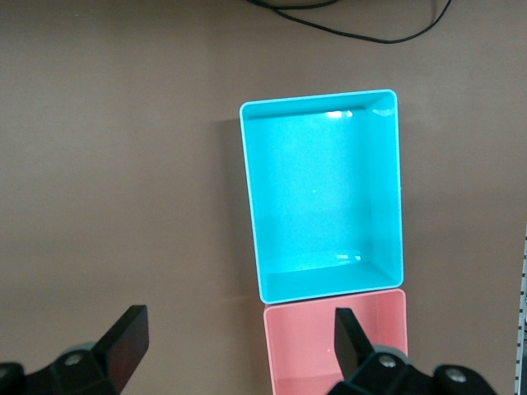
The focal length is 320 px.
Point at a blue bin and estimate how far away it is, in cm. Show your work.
Position in the image: (321, 154)
Endpoints: (250, 203), (399, 189)
Apparent size = sqrt((399 - 250)**2 + (203 - 189)**2) = 150 px
True size ~ 25.6 cm
Depth = focal length * true size / apparent size = 320 * 25.6 / 150 = 54.6 cm
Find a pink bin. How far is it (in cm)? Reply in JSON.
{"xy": [299, 328], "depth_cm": 62.8}
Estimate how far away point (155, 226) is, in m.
0.584
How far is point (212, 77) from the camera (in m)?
0.555
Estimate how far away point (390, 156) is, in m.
0.510
